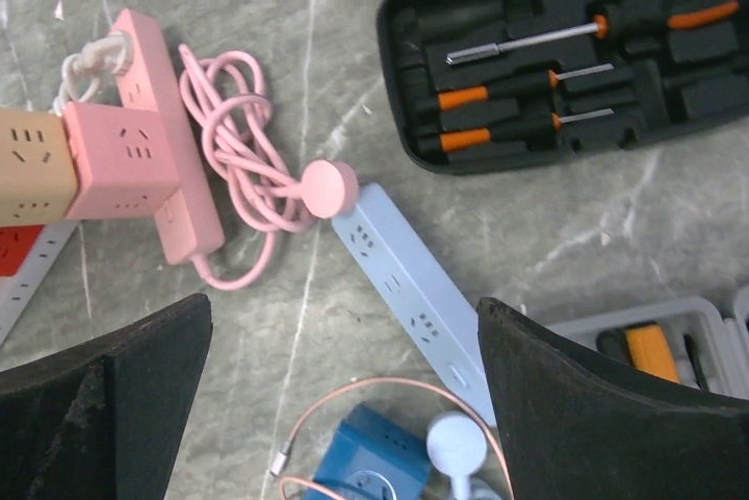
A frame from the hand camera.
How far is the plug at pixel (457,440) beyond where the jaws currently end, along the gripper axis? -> 0.7 cm
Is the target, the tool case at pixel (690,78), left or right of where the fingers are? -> Right
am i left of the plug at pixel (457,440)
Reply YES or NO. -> YES
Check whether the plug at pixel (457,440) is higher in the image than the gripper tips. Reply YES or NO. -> NO
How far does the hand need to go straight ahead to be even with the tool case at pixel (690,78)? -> 19.0 cm
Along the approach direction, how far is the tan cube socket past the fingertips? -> 11.1 cm
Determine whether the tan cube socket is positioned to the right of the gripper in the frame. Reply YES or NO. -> NO
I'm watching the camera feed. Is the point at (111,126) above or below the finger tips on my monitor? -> Above
